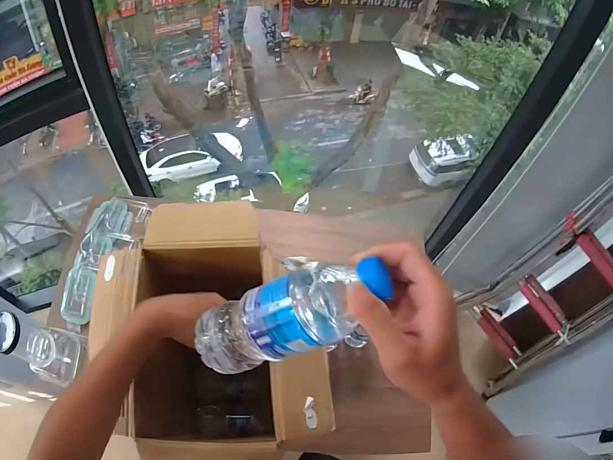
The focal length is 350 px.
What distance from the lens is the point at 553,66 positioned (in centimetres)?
62.2

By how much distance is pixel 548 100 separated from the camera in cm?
69.2

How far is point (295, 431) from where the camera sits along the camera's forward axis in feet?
1.092

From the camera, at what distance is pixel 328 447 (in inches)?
21.55

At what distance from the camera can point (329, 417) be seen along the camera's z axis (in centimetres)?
35.9

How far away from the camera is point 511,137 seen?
86.8 cm

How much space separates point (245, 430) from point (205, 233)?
401 mm

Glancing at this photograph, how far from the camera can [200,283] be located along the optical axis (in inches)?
19.77

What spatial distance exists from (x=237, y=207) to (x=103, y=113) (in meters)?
0.569

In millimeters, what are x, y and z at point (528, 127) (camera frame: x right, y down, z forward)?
(616, -299, 789)

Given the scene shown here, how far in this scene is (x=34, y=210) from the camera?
6.535m

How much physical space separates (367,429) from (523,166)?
81.5cm

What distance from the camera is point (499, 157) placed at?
3.040ft

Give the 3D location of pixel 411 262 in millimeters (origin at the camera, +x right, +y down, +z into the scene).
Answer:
(72, 22, 229)

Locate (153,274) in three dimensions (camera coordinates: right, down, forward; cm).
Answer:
(-21.4, 6.0, 44.5)
